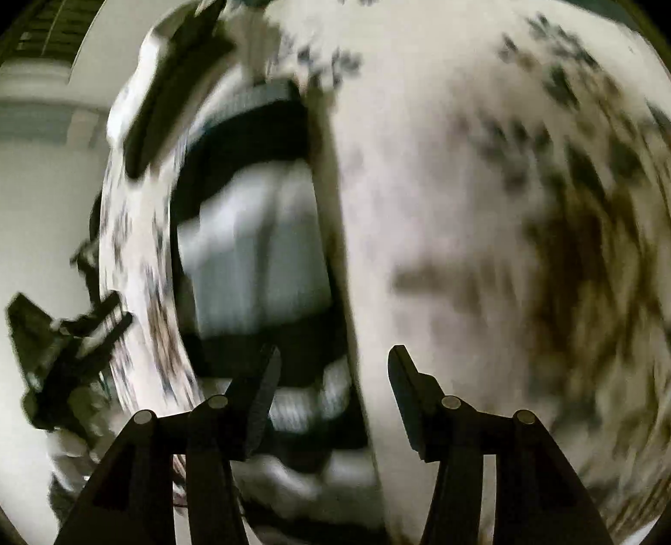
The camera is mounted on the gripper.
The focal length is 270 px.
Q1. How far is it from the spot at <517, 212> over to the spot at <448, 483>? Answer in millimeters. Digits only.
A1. 136

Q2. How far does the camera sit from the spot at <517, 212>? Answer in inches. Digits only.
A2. 4.7

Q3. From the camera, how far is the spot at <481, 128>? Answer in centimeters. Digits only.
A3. 12.5

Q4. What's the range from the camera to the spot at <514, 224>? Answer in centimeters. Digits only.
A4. 12.1

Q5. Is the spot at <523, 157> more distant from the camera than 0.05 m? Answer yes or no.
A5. Yes.

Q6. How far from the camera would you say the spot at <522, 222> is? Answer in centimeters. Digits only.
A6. 11.8

